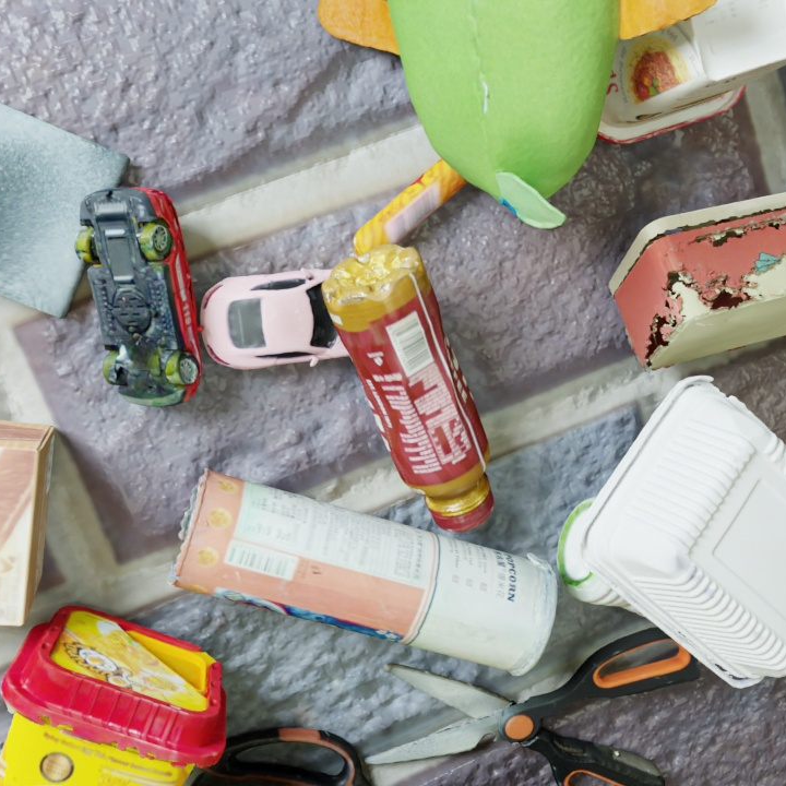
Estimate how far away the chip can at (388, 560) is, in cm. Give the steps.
Edges: (182, 526), (553, 624)
Physical span parallel to the image plane ≈ 22.2 cm
Span in the image = √((553 - 182)² + (624 - 526)²) = 384 px
Focal length ≈ 1000 px
Depth = focal length · physical span / span in the image = 1000 · 22.2 / 384 = 57.8 cm
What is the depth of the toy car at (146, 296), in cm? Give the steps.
Edges: (117, 187), (164, 405)
Physical span parallel to the image plane ≈ 12.0 cm
Span in the image = √((164 - 117)² + (405 - 187)²) = 223 px
Depth = focal length · physical span / span in the image = 1000 · 12.0 / 223 = 53.8 cm
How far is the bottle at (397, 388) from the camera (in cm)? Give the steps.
Edges: (364, 253), (467, 529)
Physical span parallel to the image plane ≈ 16.8 cm
Span in the image = √((467 - 364)² + (529 - 253)²) = 295 px
Depth = focal length · physical span / span in the image = 1000 · 16.8 / 295 = 56.9 cm
